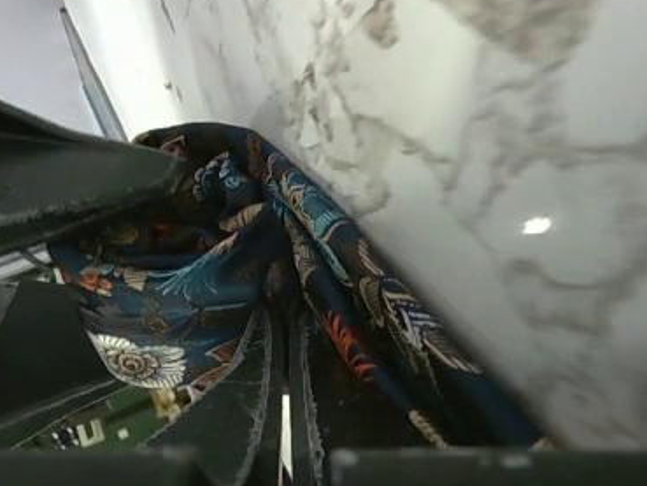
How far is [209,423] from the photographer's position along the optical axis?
0.279ft

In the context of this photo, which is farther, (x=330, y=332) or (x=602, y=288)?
(x=330, y=332)

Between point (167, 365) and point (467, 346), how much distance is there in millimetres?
75

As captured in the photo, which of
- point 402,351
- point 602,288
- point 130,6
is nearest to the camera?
point 602,288

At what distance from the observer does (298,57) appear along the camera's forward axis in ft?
0.363

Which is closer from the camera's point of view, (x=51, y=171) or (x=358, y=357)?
(x=358, y=357)

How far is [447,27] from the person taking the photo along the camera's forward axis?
0.070 meters

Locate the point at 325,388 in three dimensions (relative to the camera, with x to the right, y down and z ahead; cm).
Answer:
(0.0, 2.1, 9.8)

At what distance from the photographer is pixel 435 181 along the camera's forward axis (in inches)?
3.33

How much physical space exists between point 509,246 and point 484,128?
1.3 cm

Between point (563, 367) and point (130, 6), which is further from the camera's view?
point (130, 6)

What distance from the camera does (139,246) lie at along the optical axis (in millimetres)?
146

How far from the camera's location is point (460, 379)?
9.2 centimetres

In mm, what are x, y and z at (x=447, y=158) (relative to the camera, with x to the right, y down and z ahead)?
(14, -10, 80)

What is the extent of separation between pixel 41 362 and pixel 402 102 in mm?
127

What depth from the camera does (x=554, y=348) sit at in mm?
74

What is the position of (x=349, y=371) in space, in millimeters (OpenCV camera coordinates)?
(4, 20, 106)

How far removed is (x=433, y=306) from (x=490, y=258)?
0.021 metres

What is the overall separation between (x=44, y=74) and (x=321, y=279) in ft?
2.000

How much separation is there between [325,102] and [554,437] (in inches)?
2.30

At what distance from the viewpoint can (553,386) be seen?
0.078m

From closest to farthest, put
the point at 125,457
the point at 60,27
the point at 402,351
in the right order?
the point at 125,457
the point at 402,351
the point at 60,27

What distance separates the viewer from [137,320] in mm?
139
